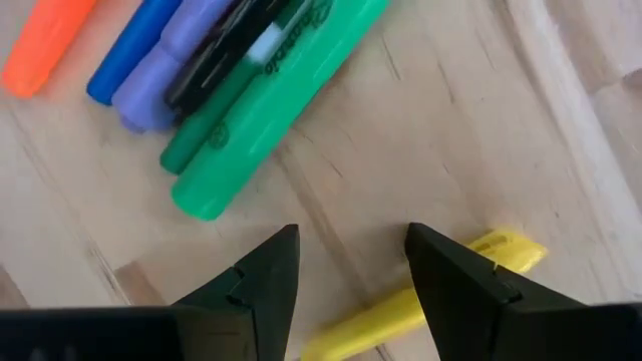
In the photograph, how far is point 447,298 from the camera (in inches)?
3.08

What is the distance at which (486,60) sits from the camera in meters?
0.100

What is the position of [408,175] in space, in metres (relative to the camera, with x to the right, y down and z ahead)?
(0.027, -0.002, 0.108)

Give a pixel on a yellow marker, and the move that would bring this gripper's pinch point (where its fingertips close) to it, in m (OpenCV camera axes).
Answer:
[503, 250], offset (0.044, 0.003, -0.010)

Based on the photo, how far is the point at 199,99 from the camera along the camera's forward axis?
0.098 m

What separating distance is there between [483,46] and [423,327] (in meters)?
0.096

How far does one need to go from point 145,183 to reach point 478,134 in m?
0.116

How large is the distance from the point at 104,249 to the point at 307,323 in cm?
8.2

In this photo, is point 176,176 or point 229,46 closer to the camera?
point 229,46

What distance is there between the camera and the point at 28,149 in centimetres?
11.9

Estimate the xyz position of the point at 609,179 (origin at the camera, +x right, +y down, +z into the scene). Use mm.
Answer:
(89, 0, 102)

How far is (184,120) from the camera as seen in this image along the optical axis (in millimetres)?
105

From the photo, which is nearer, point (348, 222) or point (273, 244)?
point (273, 244)

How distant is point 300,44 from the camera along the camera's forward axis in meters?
0.089

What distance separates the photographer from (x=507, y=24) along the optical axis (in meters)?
0.098

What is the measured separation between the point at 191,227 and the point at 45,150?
0.061 metres

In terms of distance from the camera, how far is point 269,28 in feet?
0.299
